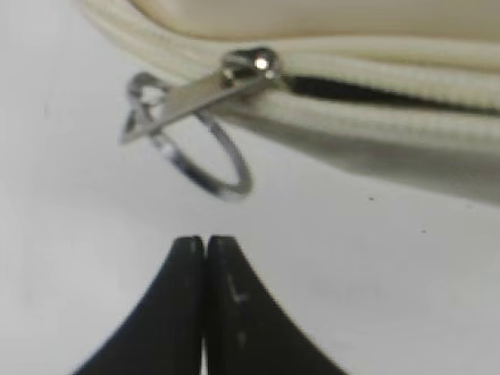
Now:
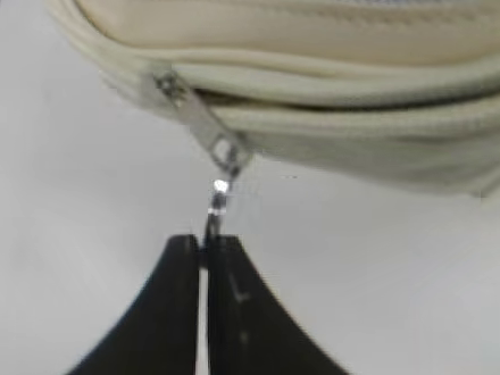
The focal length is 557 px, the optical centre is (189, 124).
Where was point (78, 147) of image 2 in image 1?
[88, 161]
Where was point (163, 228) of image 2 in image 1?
hidden
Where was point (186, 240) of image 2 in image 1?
on the gripper
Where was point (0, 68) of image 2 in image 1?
out of view
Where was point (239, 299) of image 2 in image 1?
on the gripper
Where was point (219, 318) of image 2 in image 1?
on the gripper
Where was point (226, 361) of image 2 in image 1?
on the gripper
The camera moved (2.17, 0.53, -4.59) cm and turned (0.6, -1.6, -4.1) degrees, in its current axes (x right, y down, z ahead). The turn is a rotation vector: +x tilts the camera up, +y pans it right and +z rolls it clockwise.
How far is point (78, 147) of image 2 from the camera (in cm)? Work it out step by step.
In image 1: (88, 161)
Lens distortion: small
Without the rotation = (88, 161) rotated by (-0.6, 1.6, 4.1) degrees = (101, 160)
Shift in x = 101 − 78 = 23 px
Pixels from centre = 101 − 189 = -88 px
Depth = (focal length × move right − pixels from centre × move ahead) / shift = (557 × 2.17 − (-88) × (-4.59)) / 23 = (1208.69 − 403.92) / 23 = 804.77 / 23 = 35.0 cm
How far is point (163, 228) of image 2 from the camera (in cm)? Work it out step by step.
In image 1: hidden, so can't triangulate
Estimated depth ≈ 30.1 cm
